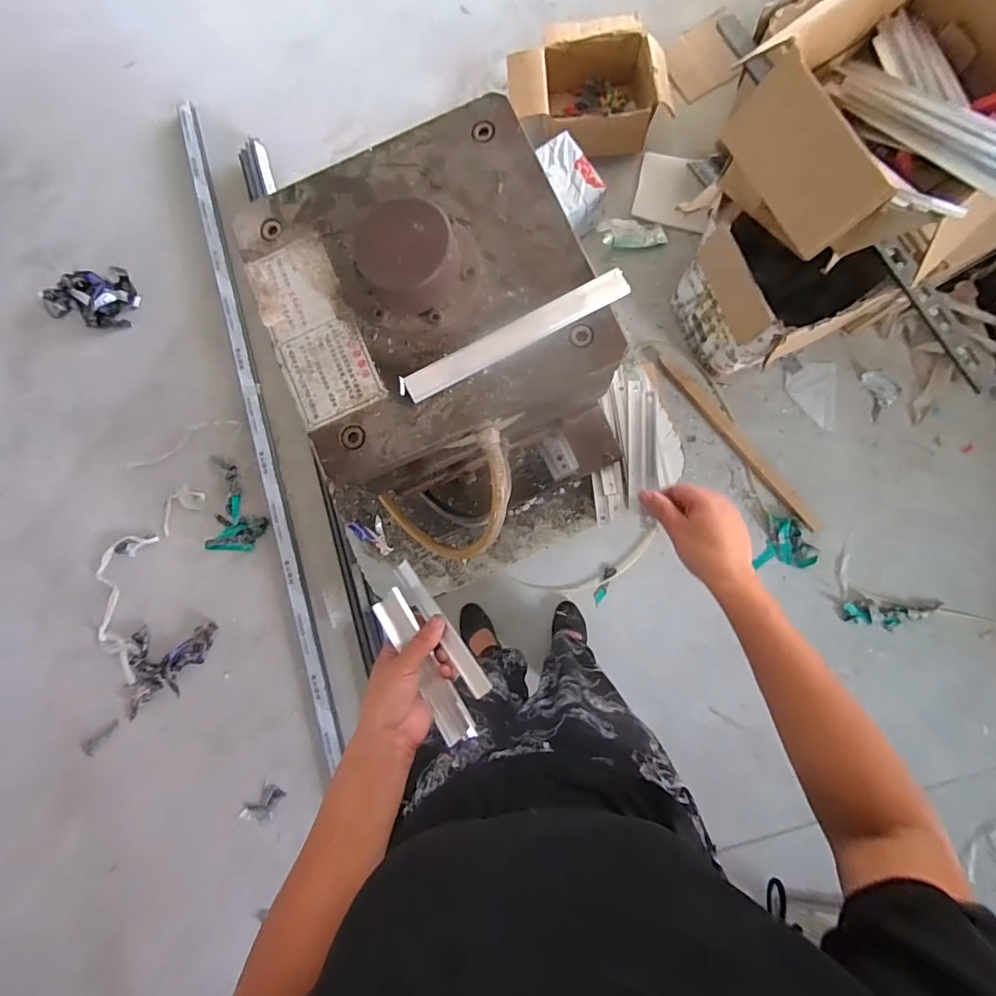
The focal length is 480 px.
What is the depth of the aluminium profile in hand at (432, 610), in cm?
49.9
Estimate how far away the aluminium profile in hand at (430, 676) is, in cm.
50.5
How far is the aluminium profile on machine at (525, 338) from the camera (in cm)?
32.6
